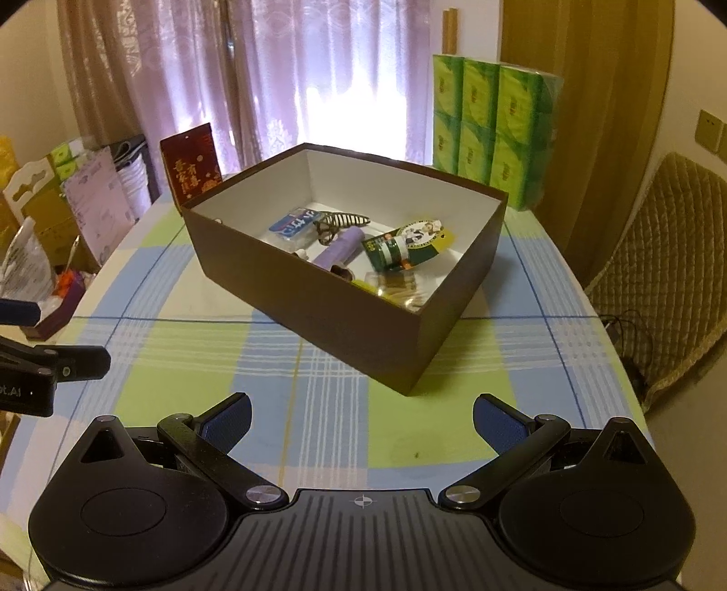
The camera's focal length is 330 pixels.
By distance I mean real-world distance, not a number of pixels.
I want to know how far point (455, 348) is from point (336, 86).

About 135.9 cm.

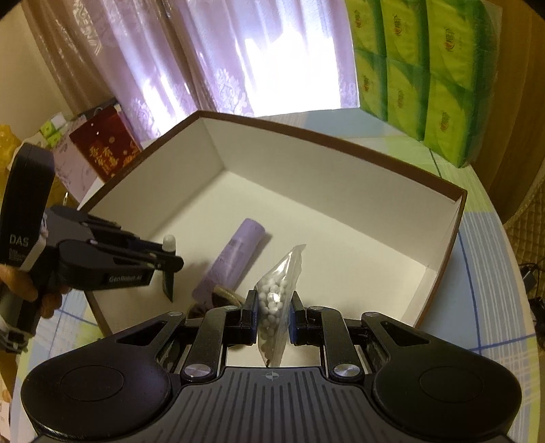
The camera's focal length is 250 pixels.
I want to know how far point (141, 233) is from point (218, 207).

About 12.0 cm.

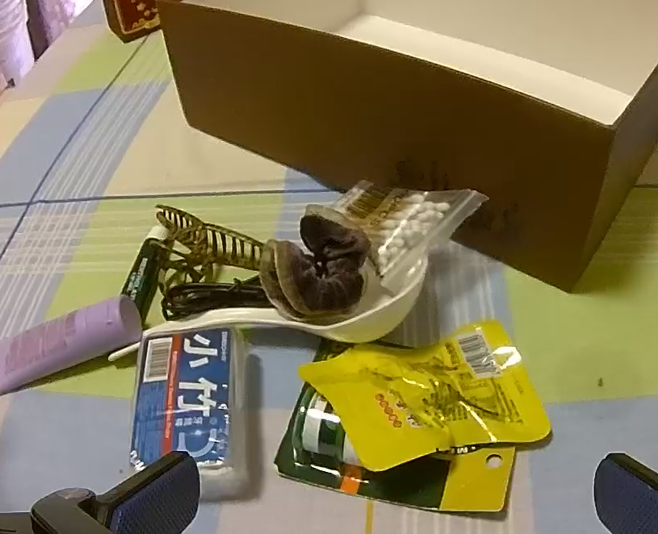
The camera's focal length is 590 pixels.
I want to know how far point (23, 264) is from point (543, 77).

About 45.0 cm.

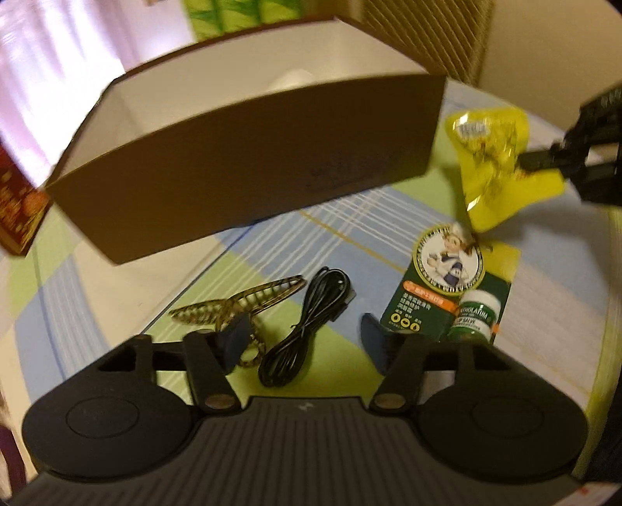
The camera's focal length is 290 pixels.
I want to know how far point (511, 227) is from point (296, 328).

About 21.7 cm.

